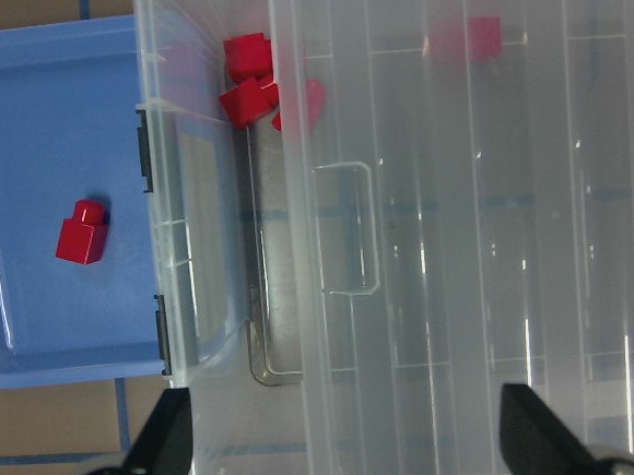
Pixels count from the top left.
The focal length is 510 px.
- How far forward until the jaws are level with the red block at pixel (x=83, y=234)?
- 0.310 metres
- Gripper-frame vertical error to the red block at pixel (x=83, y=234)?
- 0.004 metres up
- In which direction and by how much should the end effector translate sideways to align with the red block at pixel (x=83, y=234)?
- 0.219 metres to the left
